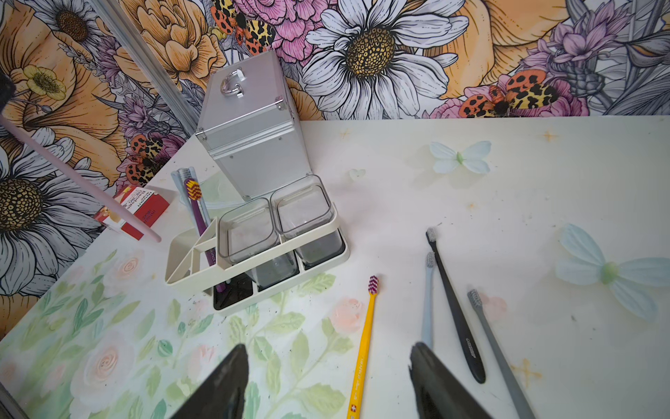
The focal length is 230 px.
How far are the fingers' ends from the grey toothbrush seen at (x=520, y=396) in m? Reply in plain English.
Answer:
My estimate: 0.265 meters.
Left or right: which way must the jaws travel to line up with the black toothbrush seen at (x=466, y=338)? Reply in plain English.
Answer:
Confirmed: right.
is the yellow toothbrush seen at (x=373, y=287) more right than the gripper fingers
Answer:
Yep
